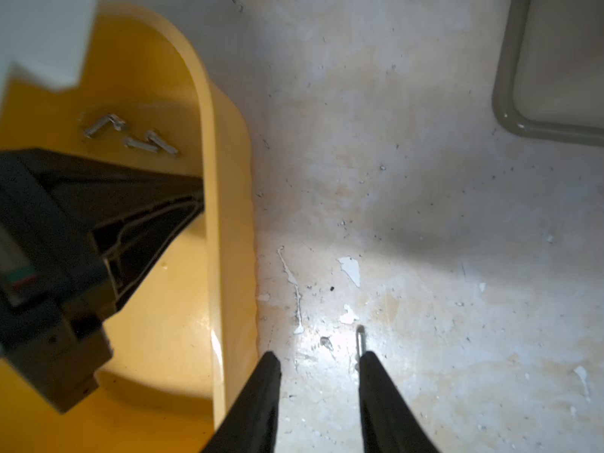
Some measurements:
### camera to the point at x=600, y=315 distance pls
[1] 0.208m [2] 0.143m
[2]

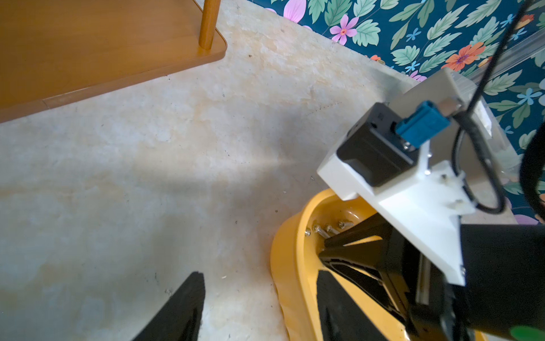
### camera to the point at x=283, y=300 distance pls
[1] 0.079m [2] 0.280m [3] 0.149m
[3]

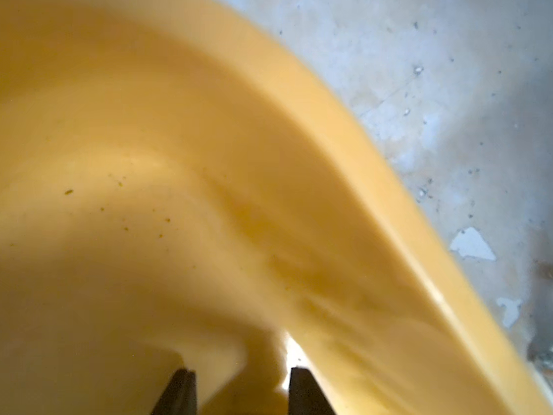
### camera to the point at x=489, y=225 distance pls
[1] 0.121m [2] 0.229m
[1]

